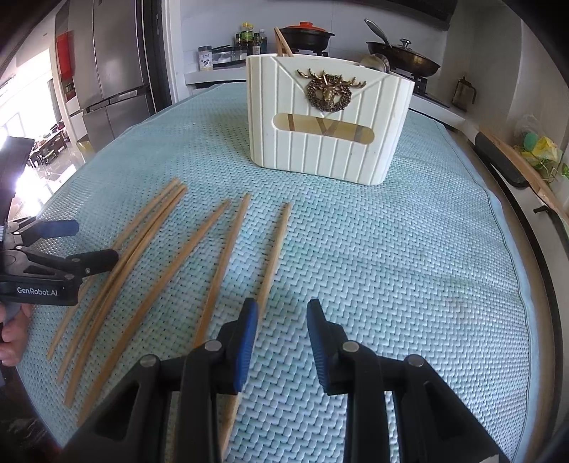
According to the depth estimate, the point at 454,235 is 7.2 in from the camera.
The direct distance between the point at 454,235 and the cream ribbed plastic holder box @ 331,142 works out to 6.5 in.
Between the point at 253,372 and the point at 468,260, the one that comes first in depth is the point at 253,372.
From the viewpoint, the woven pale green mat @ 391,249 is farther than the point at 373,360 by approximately 4.1 in.
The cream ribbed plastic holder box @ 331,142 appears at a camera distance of 7.6 in.
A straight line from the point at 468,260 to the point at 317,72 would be 9.0 in long.
